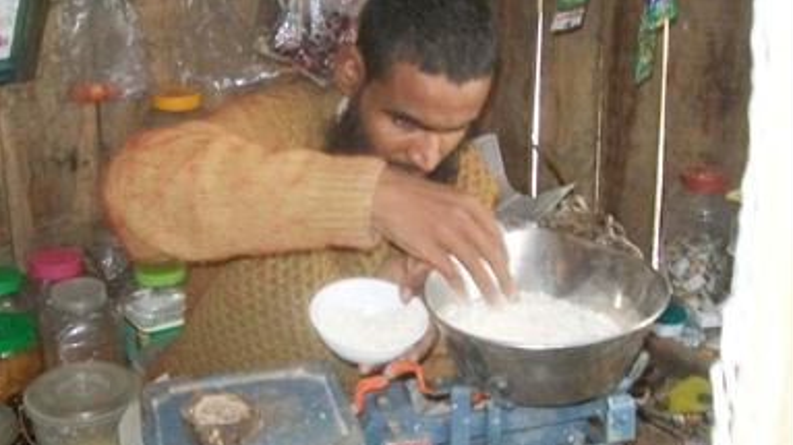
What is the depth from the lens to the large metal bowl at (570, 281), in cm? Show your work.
Edges: (422, 295), (670, 295)
Actual span across the view ≈ 21.6 cm
Apparent span = 670 - 422 = 248 px
Focal length ≈ 1080 px
Distance from the camera = focal length * actual span / apparent span = 1080 * 21.6 / 248 = 94.1 cm
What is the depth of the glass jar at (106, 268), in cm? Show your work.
Edges: (91, 234), (125, 290)
Actual span across the view ≈ 11.5 cm
Apparent span = sqrt((125 - 91)^2 + (290 - 234)^2) = 66 px
Distance from the camera = focal length * actual span / apparent span = 1080 * 11.5 / 66 = 188.2 cm
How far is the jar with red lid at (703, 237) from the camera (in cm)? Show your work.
Edges: (708, 167), (692, 307)
Actual span across the view ≈ 22.7 cm
Apparent span = sqrt((708 - 692)^2 + (307 - 167)^2) = 141 px
Distance from the camera = focal length * actual span / apparent span = 1080 * 22.7 / 141 = 173.9 cm
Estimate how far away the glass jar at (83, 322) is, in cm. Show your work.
Edges: (83, 276), (83, 361)
Actual span across the view ≈ 14.5 cm
Apparent span = 361 - 276 = 85 px
Distance from the camera = focal length * actual span / apparent span = 1080 * 14.5 / 85 = 184.2 cm
